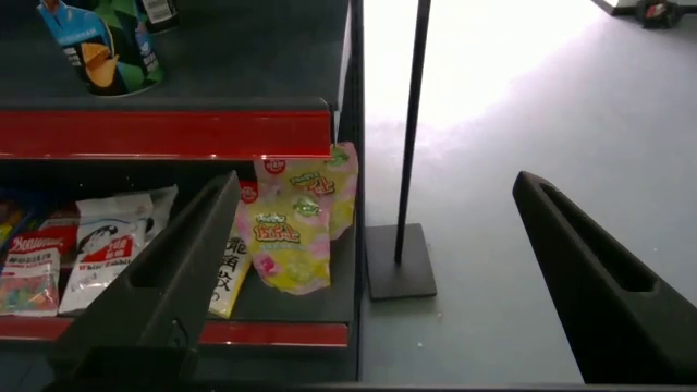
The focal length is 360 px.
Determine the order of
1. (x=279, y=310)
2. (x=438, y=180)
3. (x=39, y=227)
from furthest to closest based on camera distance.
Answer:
(x=438, y=180) → (x=39, y=227) → (x=279, y=310)

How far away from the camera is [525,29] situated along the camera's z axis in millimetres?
2288

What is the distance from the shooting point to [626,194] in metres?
1.47

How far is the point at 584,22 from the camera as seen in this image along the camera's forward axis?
2.33 m

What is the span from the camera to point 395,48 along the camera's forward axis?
2.21m

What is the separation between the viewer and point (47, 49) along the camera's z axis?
1.289 ft

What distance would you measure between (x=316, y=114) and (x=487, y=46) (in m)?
2.27

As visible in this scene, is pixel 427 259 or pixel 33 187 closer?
pixel 33 187

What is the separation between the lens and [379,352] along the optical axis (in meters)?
1.06

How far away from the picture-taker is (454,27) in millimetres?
2343

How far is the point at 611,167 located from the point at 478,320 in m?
1.01

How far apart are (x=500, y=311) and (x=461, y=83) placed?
1.31 m

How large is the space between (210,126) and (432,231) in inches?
45.51

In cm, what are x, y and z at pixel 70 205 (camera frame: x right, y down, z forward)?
(-59.8, 1.9, 76.3)

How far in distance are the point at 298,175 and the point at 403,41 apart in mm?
1944

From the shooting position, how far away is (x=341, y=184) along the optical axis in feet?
2.04

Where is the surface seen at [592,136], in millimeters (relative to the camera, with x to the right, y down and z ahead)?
(1158, -283, 1681)

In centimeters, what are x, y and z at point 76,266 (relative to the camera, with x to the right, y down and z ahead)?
(-49.3, 12.7, 64.4)

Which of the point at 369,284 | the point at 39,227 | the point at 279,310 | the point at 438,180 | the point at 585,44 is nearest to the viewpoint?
the point at 279,310

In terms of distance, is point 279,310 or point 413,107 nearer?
point 279,310

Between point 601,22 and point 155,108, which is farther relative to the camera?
point 601,22

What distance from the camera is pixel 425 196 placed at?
4.791 feet

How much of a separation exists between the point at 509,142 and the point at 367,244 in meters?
0.91
